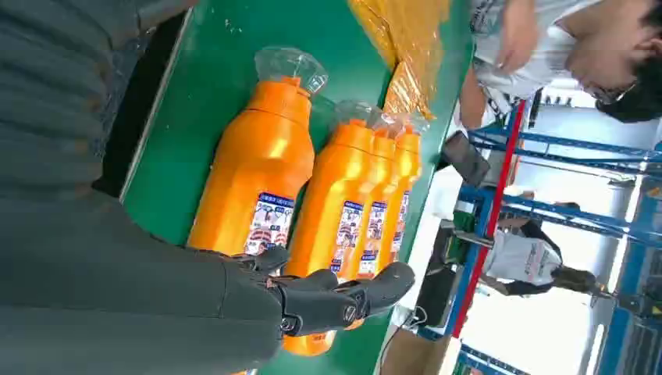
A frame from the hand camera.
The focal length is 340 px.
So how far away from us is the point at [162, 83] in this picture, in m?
about 0.219 meters
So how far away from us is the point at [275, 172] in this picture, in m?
about 0.258 meters
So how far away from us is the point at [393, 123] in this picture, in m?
about 0.430 meters
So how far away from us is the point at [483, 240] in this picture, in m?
about 1.976 meters
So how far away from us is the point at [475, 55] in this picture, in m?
about 0.902 meters
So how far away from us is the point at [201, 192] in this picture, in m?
about 0.264 meters
